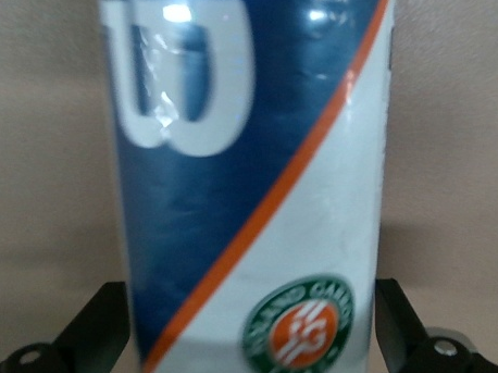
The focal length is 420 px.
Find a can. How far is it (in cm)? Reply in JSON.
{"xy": [256, 144], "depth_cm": 8.9}
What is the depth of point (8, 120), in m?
0.157
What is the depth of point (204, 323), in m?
0.100
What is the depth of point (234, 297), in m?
0.098
